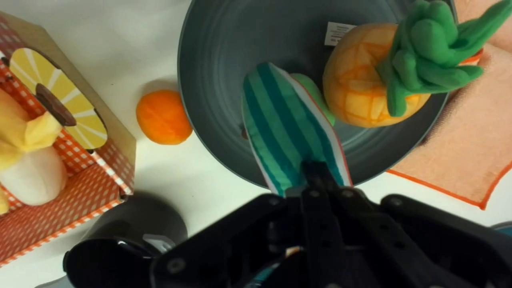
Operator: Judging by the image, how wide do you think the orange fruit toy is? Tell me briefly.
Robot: My estimate is 46mm.
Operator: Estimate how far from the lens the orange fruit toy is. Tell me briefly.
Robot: Somewhere near 278mm.
